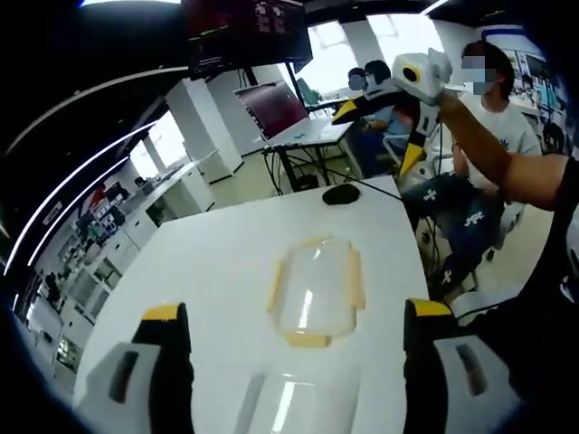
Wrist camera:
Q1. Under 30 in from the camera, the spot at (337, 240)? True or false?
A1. true

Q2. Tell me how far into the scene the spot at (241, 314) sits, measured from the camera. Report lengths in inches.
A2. approximately 12.7 in

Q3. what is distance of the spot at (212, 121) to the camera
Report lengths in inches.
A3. approximately 140.7 in

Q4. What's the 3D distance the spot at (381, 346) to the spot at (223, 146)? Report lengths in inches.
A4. approximately 173.6 in

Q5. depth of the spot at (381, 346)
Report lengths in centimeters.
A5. approximately 19.6 cm

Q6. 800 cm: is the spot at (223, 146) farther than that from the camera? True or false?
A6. false

